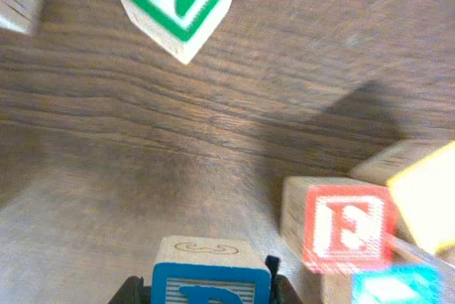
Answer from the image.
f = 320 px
<question>Measured side to side, is the red-lettered block at [351, 218] larger than 5 cm? Yes or no?</question>
<answer>No.</answer>
<question>How far would I have to move to get from the yellow block at [445, 192] to the red-lettered block at [351, 218] in a straight line?</question>
<answer>3.5 cm.</answer>
<question>Tell me the distance from the viewpoint to the red-lettered block at [351, 218].</question>
<answer>11.4 cm.</answer>
